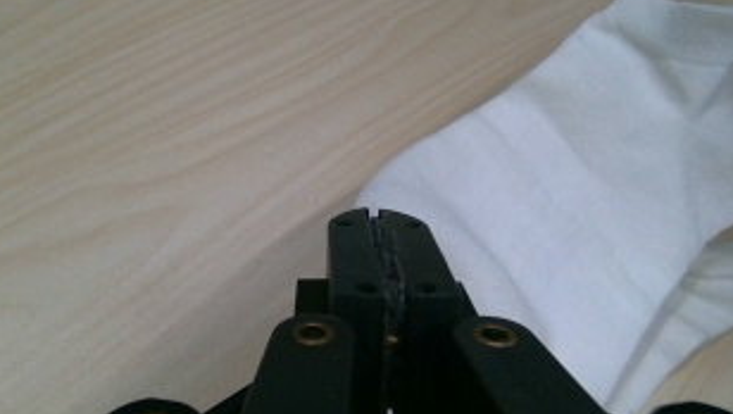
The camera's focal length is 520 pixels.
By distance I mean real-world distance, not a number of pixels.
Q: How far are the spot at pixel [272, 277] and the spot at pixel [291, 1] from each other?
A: roughly 149 millimeters
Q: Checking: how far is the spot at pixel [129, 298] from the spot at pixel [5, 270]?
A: roughly 40 millimeters
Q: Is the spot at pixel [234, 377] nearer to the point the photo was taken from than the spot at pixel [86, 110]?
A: yes
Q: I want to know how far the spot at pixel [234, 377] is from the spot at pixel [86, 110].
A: roughly 118 millimeters
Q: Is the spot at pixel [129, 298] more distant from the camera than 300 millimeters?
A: no
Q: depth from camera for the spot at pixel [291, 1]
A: roughly 253 millimeters
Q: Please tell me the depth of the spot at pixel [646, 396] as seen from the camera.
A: roughly 169 millimeters
